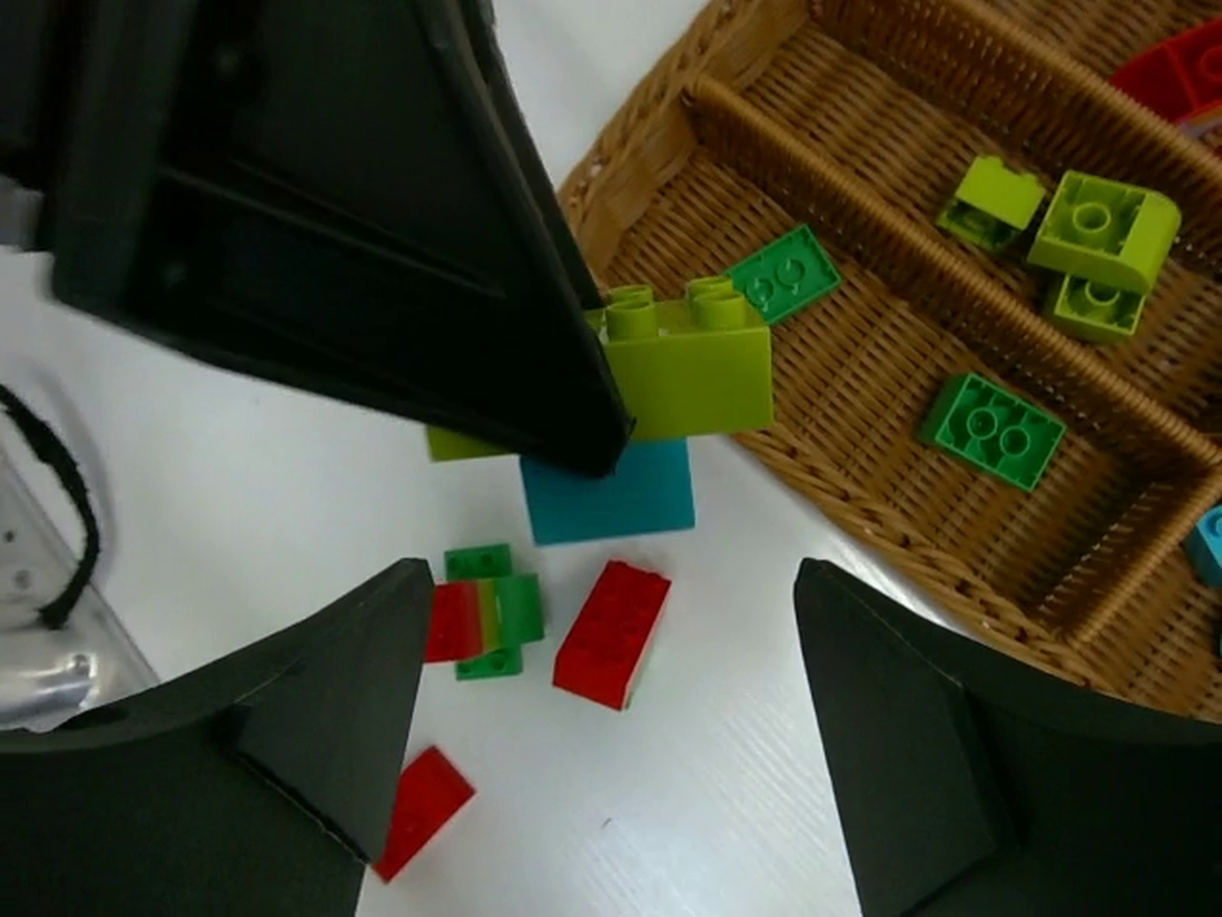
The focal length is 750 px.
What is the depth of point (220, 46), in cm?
9.7
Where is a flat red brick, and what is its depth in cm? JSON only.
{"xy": [424, 809], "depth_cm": 35.0}
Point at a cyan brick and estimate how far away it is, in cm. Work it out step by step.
Pixel: (608, 491)
Opposite edges: (526, 503), (691, 483)
Span in the image = sqrt((691 - 526)^2 + (503 - 483)^2) = 166 px
True span: about 3.1 cm
Distance from the camera = focal length * true span / span in the image = 750 * 3.1 / 166 = 14.0 cm
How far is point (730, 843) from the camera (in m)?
0.340
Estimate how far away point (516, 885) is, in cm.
35.5
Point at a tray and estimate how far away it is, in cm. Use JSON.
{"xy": [898, 545], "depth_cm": 28.6}
